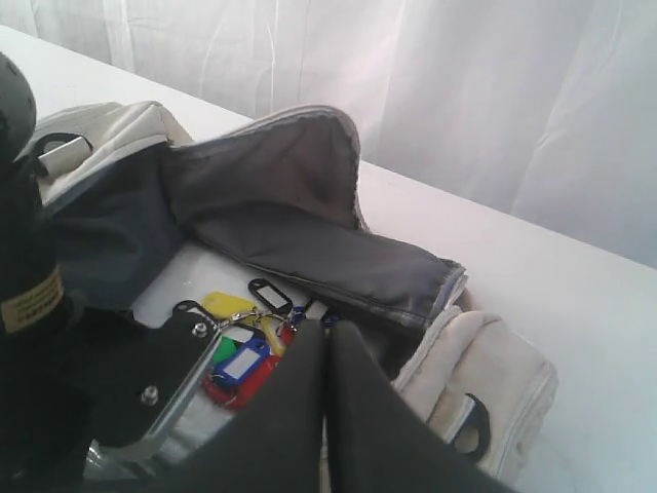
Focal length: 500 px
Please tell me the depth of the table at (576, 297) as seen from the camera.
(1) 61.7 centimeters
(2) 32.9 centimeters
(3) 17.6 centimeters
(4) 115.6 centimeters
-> (1)
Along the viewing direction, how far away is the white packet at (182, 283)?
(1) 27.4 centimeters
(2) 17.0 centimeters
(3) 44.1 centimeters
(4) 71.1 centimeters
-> (3)
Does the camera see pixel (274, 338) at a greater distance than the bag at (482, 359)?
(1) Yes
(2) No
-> (1)
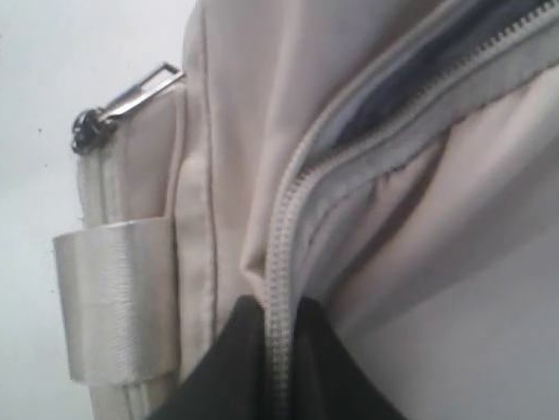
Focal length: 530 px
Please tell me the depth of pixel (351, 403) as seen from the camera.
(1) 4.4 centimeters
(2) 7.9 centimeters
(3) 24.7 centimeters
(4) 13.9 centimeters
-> (2)
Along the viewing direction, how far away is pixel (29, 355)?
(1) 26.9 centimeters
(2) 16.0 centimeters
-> (1)
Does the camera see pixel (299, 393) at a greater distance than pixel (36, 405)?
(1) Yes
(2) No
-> (2)
